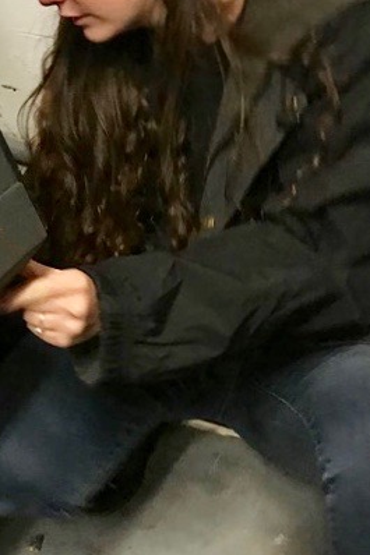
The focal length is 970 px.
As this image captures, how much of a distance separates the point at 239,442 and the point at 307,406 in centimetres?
42

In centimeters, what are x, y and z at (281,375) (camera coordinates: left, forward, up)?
(-8, 85, -9)

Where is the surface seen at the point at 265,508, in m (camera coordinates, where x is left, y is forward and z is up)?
(-0.09, 1.13, -0.27)

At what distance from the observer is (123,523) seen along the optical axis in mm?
1092

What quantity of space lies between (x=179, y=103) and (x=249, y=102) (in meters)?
0.12

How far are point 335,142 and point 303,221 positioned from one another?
0.21ft

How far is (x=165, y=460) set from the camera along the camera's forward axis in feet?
3.86

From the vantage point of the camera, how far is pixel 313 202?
76 centimetres

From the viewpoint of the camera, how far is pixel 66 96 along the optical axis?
36.7 inches

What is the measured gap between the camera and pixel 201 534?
3.57ft

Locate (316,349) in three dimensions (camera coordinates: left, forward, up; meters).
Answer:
(-0.11, 0.84, -0.06)

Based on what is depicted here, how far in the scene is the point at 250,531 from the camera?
1.10m

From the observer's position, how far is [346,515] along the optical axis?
0.75 m

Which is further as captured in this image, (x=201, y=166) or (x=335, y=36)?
(x=201, y=166)

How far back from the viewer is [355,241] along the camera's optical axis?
76 centimetres

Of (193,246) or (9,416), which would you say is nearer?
(193,246)

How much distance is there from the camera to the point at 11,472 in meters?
0.94

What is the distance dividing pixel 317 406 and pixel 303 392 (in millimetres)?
24

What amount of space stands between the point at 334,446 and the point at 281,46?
32 centimetres

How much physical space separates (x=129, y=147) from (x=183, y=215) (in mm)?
87

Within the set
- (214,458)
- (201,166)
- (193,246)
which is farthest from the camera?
(214,458)

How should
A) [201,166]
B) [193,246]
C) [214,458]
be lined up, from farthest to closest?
1. [214,458]
2. [201,166]
3. [193,246]

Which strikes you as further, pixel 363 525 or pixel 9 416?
pixel 9 416
